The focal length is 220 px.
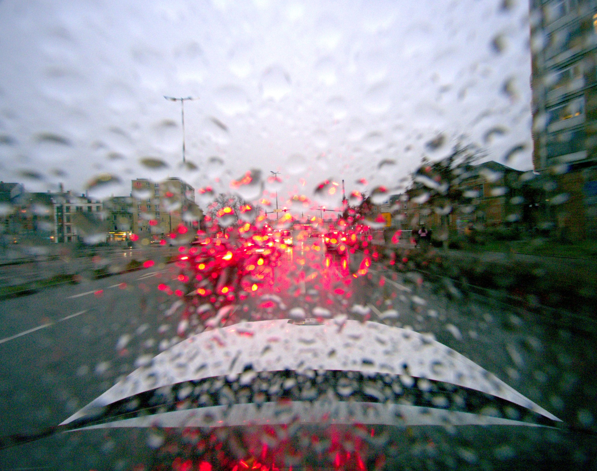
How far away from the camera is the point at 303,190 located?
39.3m

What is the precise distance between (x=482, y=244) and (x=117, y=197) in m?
101

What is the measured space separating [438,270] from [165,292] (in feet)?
30.4

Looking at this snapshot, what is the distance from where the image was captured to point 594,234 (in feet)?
48.2

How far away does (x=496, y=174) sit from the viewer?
39.1 m

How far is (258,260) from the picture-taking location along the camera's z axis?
14.3 meters

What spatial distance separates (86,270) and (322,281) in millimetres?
10772

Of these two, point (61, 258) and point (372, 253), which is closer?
point (372, 253)

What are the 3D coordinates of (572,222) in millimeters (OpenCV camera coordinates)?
(18849, -789, 15611)

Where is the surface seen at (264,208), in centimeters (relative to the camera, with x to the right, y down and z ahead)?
(-673, -440, 3894)

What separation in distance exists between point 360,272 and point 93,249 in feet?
80.7

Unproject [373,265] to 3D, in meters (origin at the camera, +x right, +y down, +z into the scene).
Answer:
(4.58, 2.00, 14.45)

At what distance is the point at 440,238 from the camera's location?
17.6 meters

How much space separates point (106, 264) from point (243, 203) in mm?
28055

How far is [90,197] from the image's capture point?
77.0 metres

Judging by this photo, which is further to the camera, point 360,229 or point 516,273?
point 360,229

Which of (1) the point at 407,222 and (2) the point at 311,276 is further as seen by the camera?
(1) the point at 407,222

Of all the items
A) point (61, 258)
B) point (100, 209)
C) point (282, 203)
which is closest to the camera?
point (61, 258)

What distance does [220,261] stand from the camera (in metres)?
6.92

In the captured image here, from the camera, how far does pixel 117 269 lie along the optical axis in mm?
10612

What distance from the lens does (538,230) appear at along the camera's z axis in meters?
25.8

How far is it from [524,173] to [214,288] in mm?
55456

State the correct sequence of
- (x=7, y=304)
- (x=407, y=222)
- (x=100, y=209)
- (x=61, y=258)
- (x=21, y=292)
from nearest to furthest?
(x=7, y=304), (x=21, y=292), (x=407, y=222), (x=61, y=258), (x=100, y=209)
